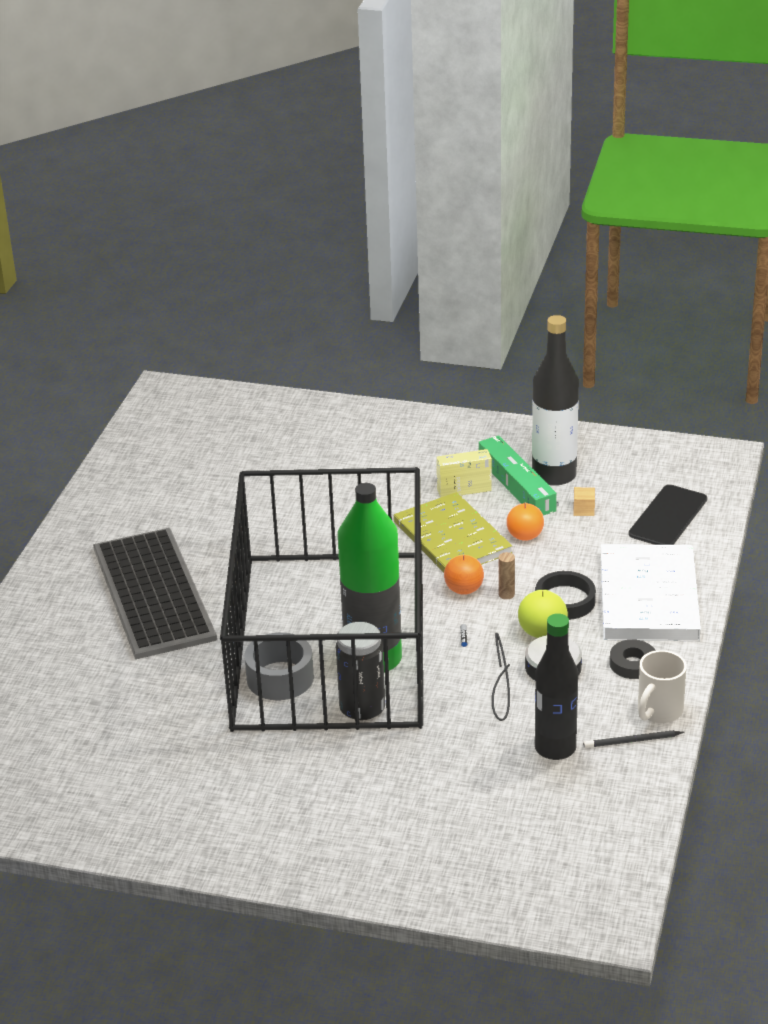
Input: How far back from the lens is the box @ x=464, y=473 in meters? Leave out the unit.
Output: 3.50
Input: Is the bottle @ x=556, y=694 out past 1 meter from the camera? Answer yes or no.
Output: yes
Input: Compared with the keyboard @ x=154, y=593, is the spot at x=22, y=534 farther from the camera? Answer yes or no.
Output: yes
